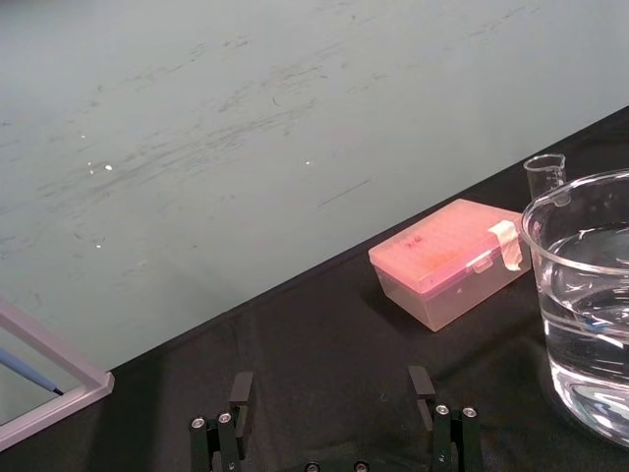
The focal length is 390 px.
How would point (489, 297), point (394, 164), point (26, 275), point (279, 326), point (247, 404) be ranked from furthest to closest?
point (394, 164)
point (26, 275)
point (279, 326)
point (489, 297)
point (247, 404)

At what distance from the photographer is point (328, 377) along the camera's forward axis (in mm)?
303

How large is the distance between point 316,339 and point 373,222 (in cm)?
44.2

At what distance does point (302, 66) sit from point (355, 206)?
10.32 inches

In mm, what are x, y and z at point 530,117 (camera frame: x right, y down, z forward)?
(438, -245, 798)

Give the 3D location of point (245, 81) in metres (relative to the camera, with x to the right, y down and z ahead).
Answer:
(-0.111, -0.237, 0.593)

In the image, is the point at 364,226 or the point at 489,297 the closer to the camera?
the point at 489,297

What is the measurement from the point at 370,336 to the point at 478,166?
59.9 centimetres

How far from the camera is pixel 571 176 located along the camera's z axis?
437 millimetres

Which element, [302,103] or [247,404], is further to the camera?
[302,103]

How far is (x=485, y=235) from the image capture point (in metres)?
0.293

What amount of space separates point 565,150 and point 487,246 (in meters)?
0.303

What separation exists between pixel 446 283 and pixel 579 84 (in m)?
0.777

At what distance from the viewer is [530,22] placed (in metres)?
0.719

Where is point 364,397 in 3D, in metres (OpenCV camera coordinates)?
(0.033, 0.114, 0.274)

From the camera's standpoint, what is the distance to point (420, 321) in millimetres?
315

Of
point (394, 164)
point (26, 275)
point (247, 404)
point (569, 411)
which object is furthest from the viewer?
point (394, 164)

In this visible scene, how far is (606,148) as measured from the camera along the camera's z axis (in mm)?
462

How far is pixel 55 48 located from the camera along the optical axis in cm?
49.7

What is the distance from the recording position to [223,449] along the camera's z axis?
130 millimetres

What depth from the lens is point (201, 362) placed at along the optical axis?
388 mm

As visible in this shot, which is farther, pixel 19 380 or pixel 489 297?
pixel 19 380

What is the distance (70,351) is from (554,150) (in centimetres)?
60.3
